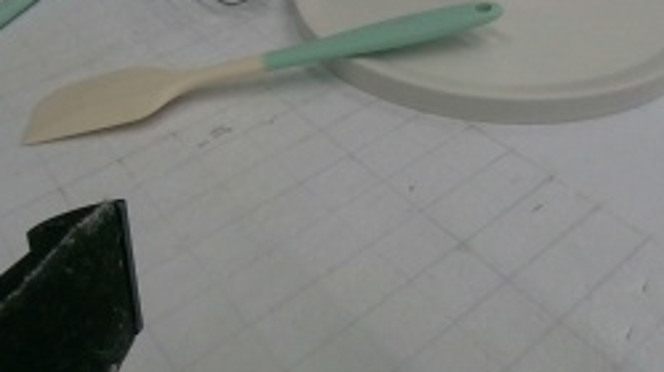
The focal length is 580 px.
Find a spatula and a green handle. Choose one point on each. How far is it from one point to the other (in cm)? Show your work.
Spatula: at (110, 99), depth ≈ 25.0 cm
Green handle: at (413, 30), depth ≈ 24.2 cm
Difference in the image plane ≈ 13.3 cm
Depth difference = 25.0 - 24.2 = 0.8 cm
Distance = √(difference in the image plane² + depth difference²) = √(13.3² + 0.8²) = 13.3 cm
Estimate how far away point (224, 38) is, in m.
0.288
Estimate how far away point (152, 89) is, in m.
0.247
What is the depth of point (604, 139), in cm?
22.2
